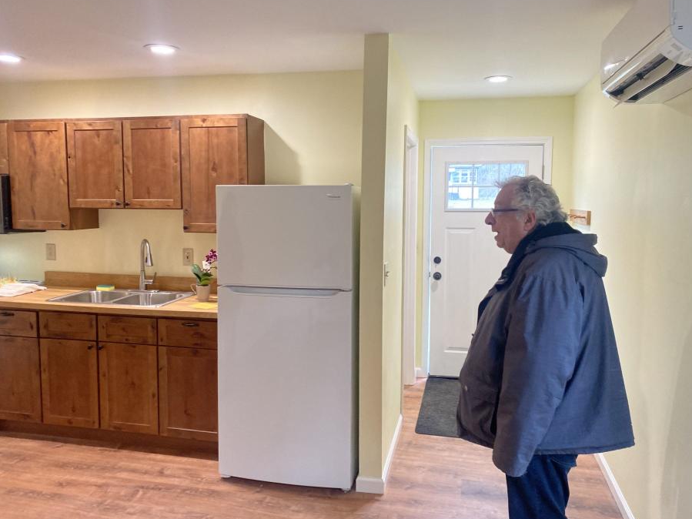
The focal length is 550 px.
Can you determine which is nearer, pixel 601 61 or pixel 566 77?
pixel 601 61

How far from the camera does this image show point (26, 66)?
3382 mm

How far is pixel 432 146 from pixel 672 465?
2.92 meters

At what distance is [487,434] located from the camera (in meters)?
1.92

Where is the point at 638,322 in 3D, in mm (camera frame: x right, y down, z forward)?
(1331, 285, 2530)

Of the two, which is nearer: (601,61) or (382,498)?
(601,61)

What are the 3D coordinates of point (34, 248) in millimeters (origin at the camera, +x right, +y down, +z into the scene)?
(-2292, -82, 4066)

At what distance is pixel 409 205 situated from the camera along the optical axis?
4286mm

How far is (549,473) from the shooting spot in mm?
1884

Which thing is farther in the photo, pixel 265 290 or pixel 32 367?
pixel 32 367

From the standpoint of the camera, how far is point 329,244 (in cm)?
275

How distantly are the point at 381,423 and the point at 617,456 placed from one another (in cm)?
121

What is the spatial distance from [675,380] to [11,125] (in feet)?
13.1

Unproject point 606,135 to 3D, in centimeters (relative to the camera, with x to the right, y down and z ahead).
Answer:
(147, -70, 312)

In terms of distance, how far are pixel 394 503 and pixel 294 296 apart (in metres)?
1.16

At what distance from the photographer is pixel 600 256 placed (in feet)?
6.07

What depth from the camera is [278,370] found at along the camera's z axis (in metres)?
2.86

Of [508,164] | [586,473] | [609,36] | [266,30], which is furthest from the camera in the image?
[508,164]

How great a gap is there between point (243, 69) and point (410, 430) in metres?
2.56

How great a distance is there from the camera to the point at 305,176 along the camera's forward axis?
3.60 m

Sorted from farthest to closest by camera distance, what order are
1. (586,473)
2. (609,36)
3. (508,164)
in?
(508,164) → (586,473) → (609,36)

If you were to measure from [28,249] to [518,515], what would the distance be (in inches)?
148

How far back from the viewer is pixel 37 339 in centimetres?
343
